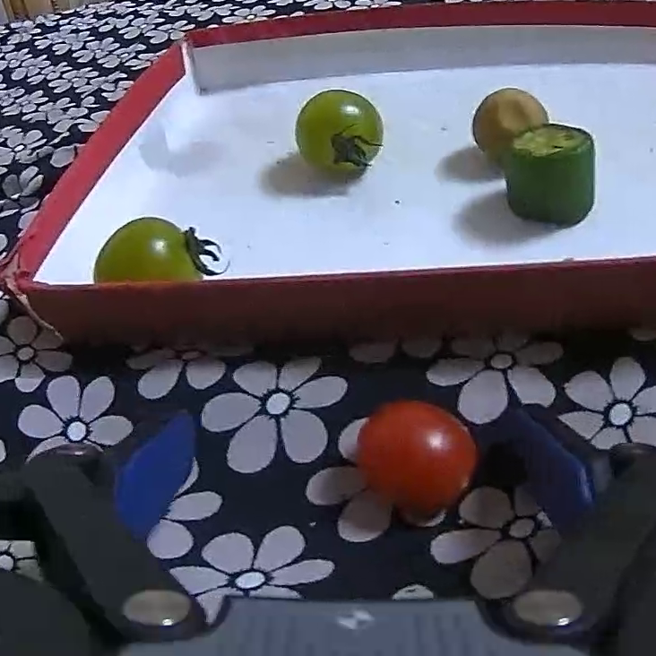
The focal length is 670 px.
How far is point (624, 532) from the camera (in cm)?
7.3
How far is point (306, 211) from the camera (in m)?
0.249
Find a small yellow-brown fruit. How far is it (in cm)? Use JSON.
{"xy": [506, 113], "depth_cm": 23.9}
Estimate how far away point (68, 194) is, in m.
0.231
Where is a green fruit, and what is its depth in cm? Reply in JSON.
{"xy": [337, 125], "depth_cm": 24.7}
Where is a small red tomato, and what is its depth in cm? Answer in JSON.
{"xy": [417, 457], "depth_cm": 14.0}
